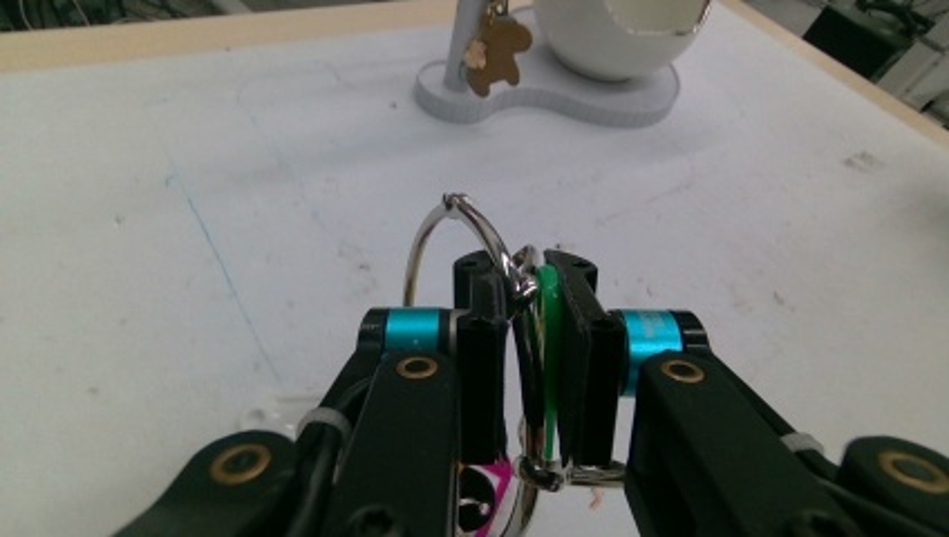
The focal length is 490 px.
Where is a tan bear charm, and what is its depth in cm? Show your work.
Location: (502, 39)
Opposite edges: (473, 42), (515, 63)
Apparent size = sqrt((515 - 473)^2 + (63 - 42)^2) = 47 px
True size: about 3.0 cm
Distance from the camera = focal length * true size / apparent size = 490 * 3.0 / 47 = 31.3 cm
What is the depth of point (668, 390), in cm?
6.7
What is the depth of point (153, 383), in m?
0.196
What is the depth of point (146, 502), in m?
0.172
